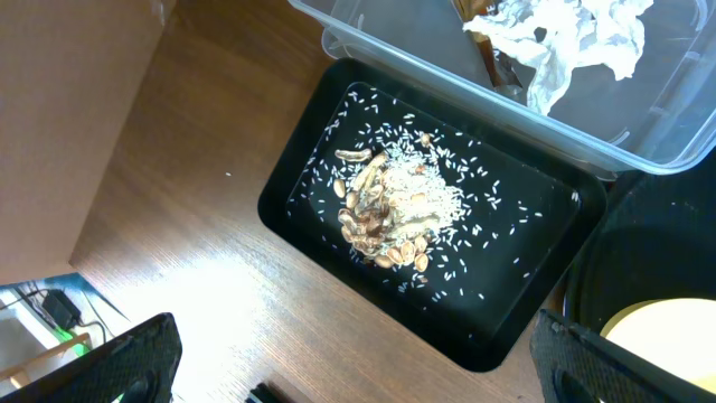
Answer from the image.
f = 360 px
Q1. In which direction and by how much should the end effector translate sideways to align with the black tray at (471, 324), in cm?
A1. 10.6 to the right

Q2. Along the gripper's pointing direction, how far is the fingertip plane from the black tray at (471, 324), in cm? Just the number.
A2. 18.5

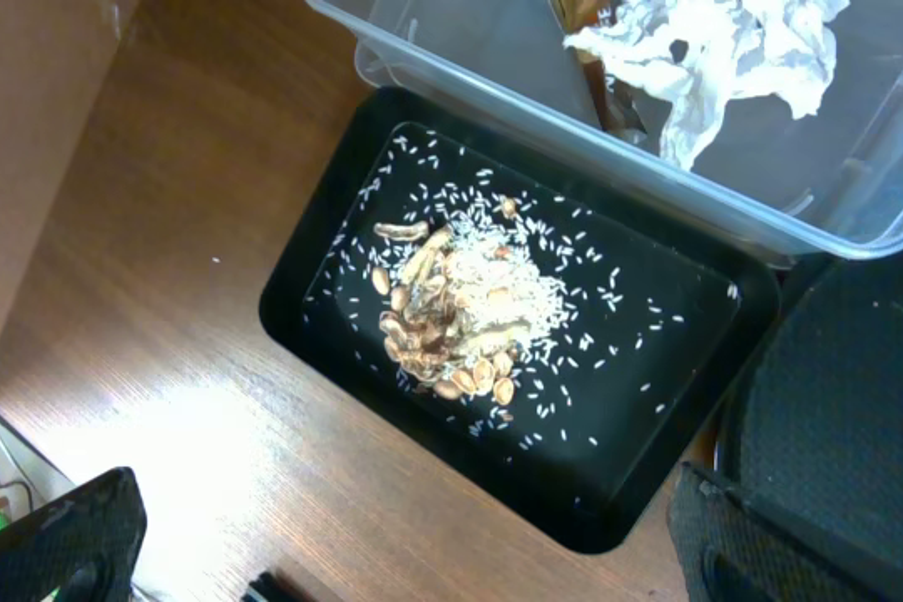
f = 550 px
Q3. In which direction and by how much should the end effector translate sideways to align with the black tray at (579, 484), in cm?
A3. 10.6 to the right

Q4. Along the gripper's pointing direction, how far is the fingertip plane from the white tissue, in cm? Just the number.
A4. 23.8

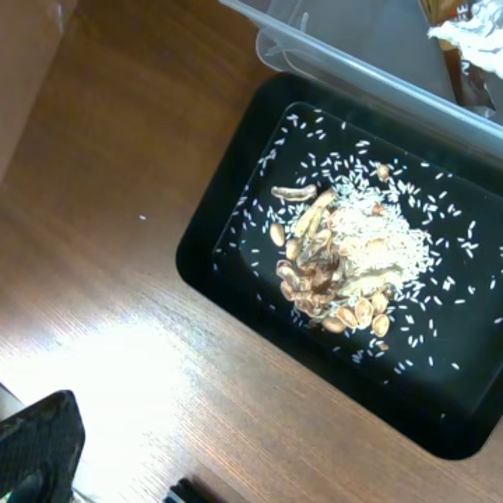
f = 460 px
Q5. In which direction and by how much should the end effector translate sideways to align with the black tray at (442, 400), in cm?
A5. 10.3 to the right

Q6. Along the gripper's pointing direction, how far is the fingertip plane from the black tray, in cm? Just the number.
A6. 18.7

